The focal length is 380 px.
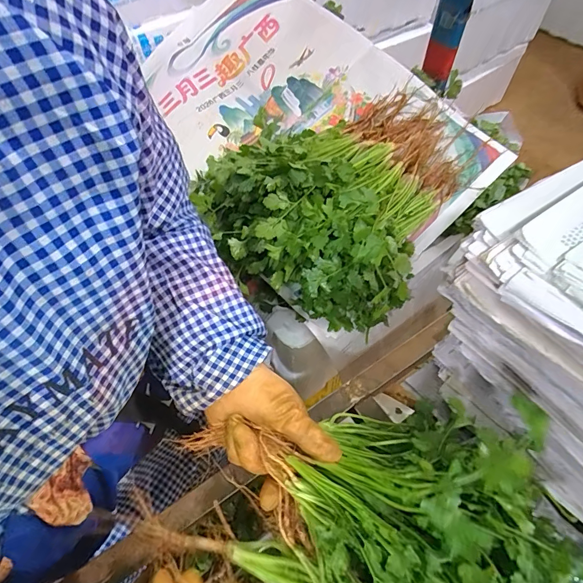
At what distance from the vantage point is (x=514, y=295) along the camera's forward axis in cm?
24.7

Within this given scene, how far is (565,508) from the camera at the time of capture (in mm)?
329

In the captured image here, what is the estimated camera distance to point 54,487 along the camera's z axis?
343 mm

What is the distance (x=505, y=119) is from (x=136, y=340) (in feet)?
2.072

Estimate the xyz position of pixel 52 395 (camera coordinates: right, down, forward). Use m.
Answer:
(-0.138, 0.060, 0.218)

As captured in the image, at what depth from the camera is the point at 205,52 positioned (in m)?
0.594

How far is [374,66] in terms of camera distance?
59.4 cm

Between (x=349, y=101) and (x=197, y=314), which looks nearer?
(x=197, y=314)

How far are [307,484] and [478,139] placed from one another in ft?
1.692

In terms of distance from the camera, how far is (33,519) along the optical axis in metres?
0.336

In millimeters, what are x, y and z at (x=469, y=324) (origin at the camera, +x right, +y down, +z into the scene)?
(148, 27, 315)

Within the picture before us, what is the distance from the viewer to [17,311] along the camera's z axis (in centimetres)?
17.9

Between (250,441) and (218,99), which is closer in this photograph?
(250,441)

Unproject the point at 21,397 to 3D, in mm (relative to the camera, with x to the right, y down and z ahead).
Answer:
(-146, 58, 204)

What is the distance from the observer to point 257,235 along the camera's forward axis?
1.361 ft

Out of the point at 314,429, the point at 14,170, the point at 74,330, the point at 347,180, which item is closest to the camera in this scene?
the point at 14,170

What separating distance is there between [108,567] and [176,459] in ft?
0.703

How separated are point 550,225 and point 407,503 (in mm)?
220

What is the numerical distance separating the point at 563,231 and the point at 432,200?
0.254m

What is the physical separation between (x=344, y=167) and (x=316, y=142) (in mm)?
74

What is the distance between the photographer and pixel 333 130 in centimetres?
53.3

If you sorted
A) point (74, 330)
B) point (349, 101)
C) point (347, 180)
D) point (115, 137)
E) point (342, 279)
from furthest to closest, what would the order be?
1. point (349, 101)
2. point (347, 180)
3. point (342, 279)
4. point (74, 330)
5. point (115, 137)

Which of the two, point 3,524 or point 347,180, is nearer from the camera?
point 3,524
